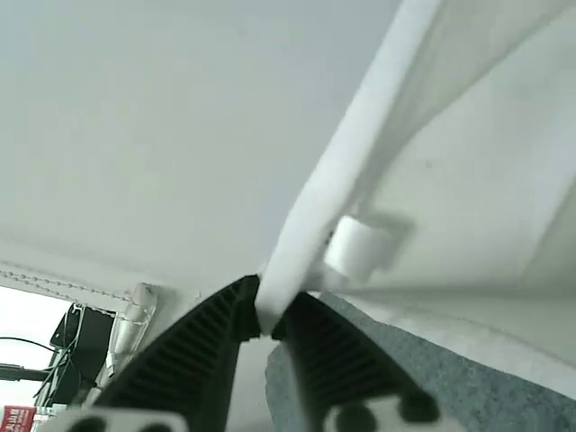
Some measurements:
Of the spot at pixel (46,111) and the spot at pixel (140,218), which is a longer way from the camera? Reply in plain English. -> I think the spot at pixel (140,218).
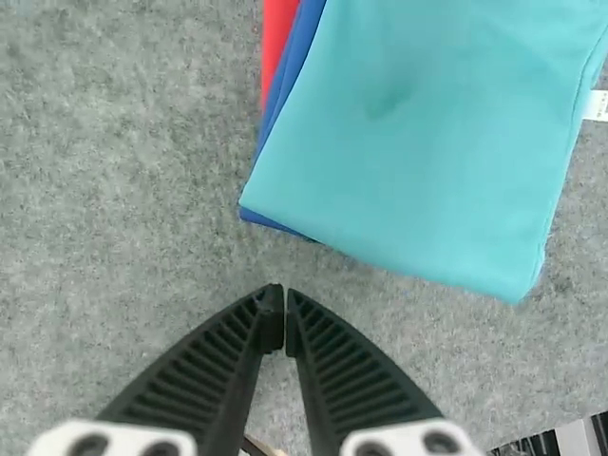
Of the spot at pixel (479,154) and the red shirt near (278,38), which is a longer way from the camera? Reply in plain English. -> I think the red shirt near (278,38).
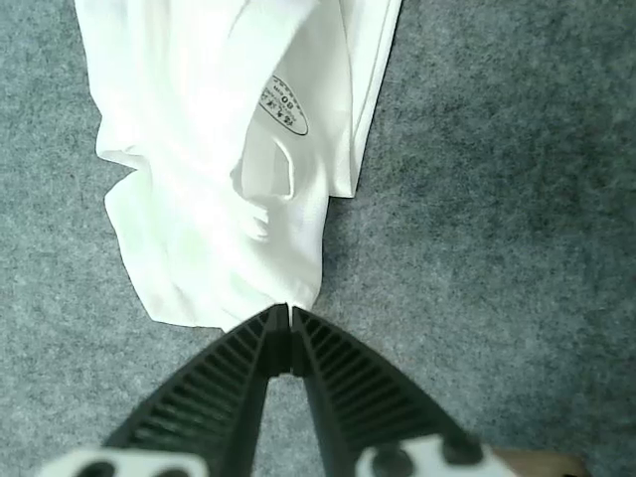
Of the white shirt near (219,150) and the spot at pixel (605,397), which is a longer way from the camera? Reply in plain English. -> I think the spot at pixel (605,397).
